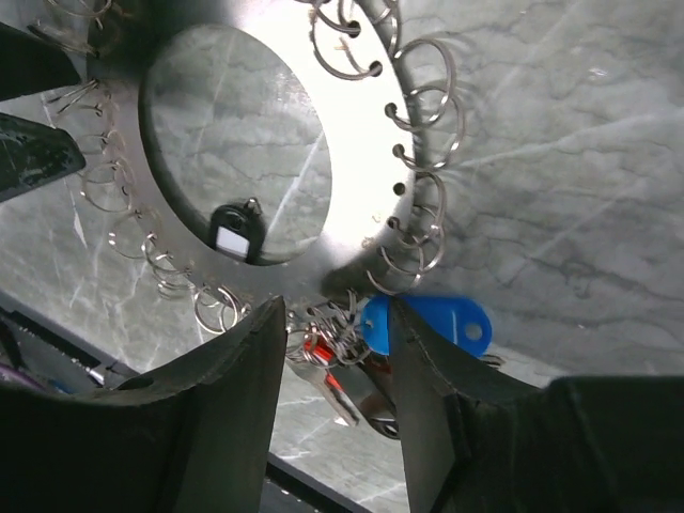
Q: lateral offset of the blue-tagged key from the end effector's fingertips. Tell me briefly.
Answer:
I'd say 41 mm to the right.
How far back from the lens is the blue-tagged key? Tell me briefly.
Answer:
I'd say 136 mm.
